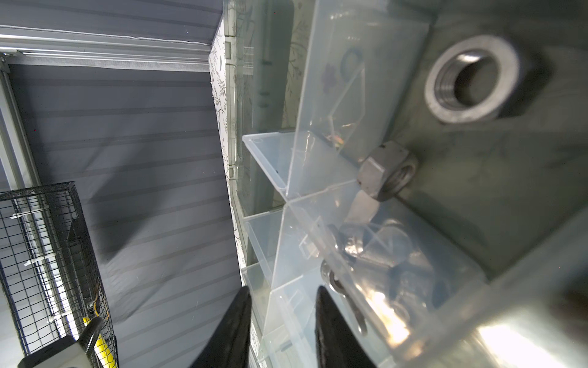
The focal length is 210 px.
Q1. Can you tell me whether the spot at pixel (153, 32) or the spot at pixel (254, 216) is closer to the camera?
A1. It looks like the spot at pixel (254, 216) is nearer.

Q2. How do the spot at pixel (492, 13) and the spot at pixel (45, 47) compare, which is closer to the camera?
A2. I'd say the spot at pixel (492, 13).

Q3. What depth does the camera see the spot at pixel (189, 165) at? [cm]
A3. Maybe 53.8cm.

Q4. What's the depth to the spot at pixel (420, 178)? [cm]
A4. It's about 9.5cm away.

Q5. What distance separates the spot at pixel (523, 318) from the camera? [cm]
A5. It's roughly 7.2cm from the lens.

